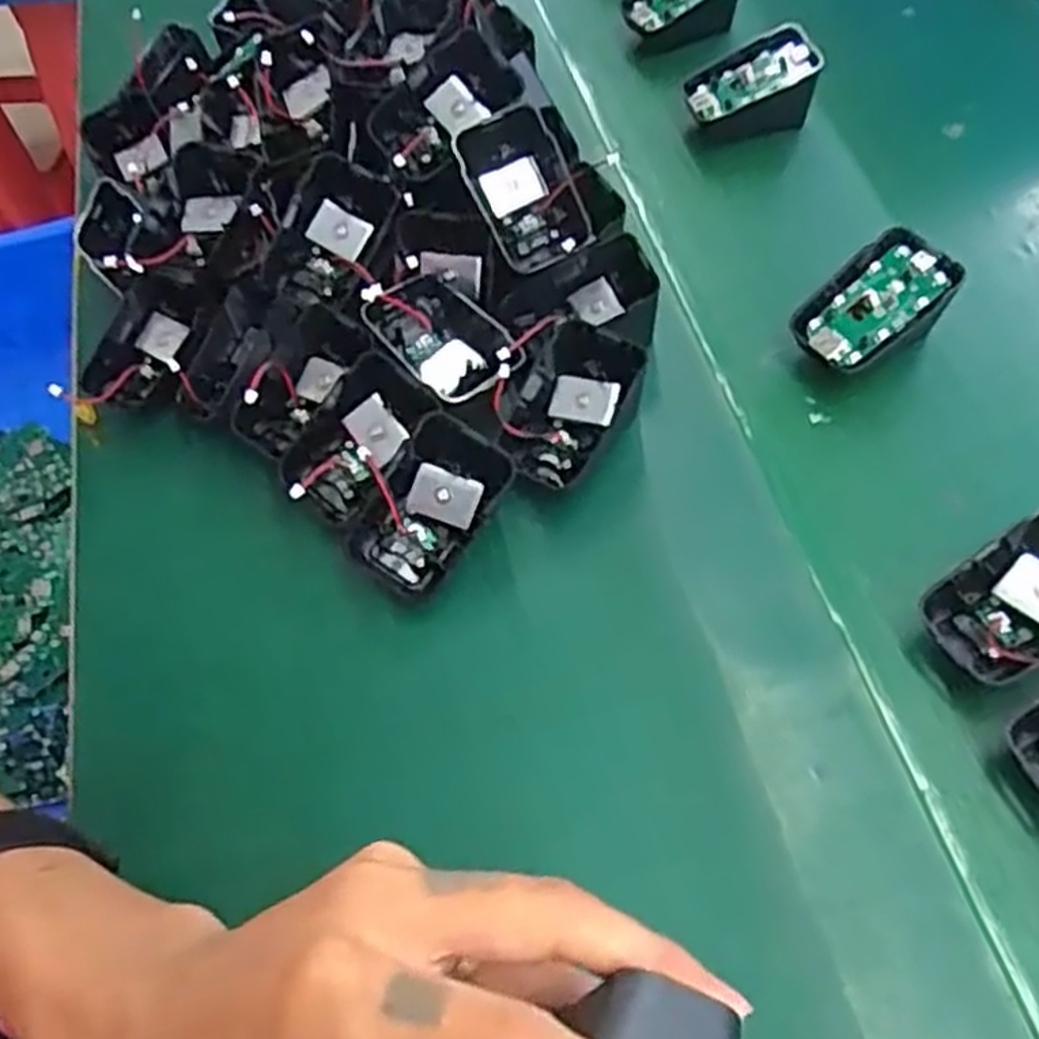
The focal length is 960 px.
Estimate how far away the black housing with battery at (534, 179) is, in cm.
43.6
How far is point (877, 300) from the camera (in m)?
0.41
